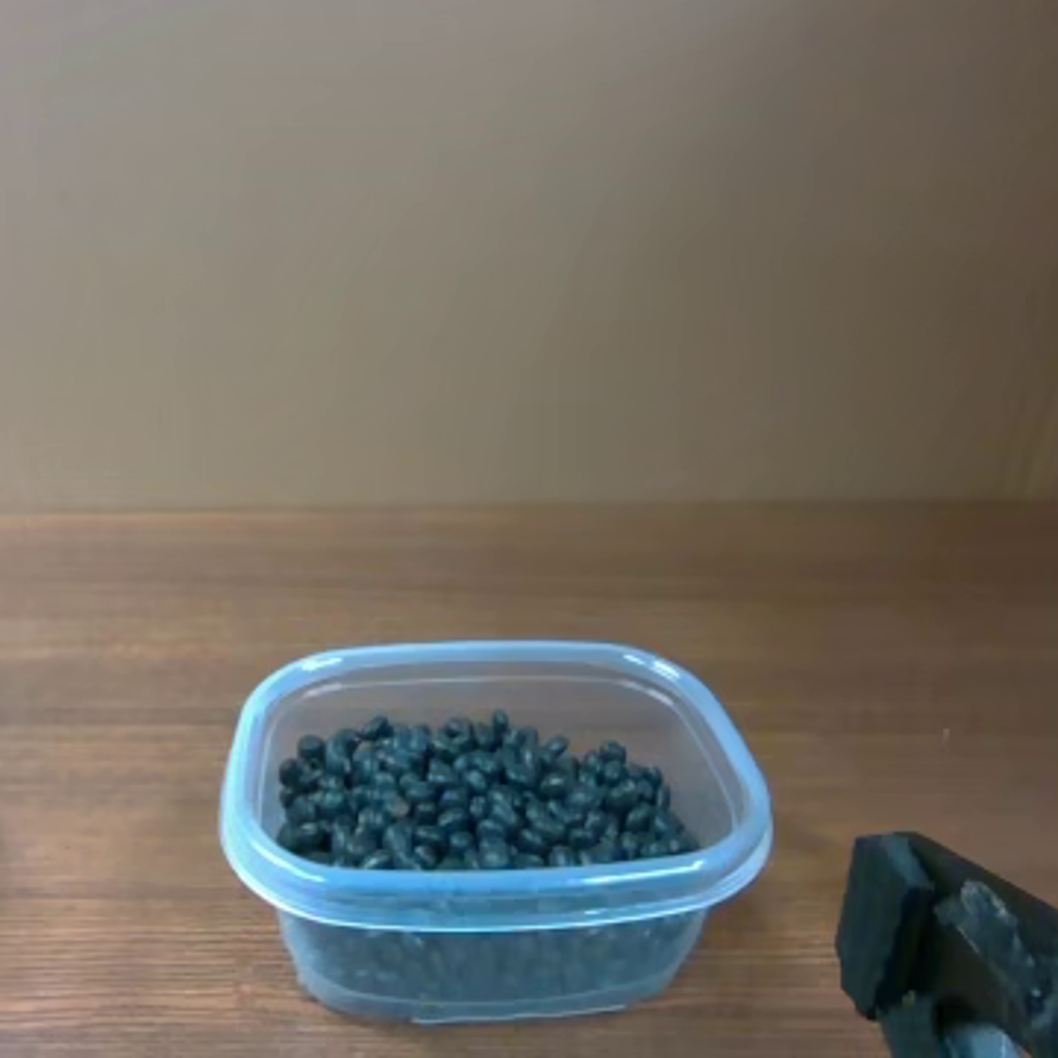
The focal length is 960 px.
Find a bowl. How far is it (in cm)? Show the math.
Location: (424, 944)
Opposite edges: (221, 838), (771, 824)
Span in pixels = sqrt((771 - 221)^2 + (838 - 824)^2) = 550 px
Physical span: about 15.5 cm
Depth = focal length * physical span / span in pixels = 960 * 15.5 / 550 = 27.1 cm
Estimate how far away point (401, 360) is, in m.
0.603
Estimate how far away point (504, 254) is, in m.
0.579
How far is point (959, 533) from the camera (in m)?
0.618
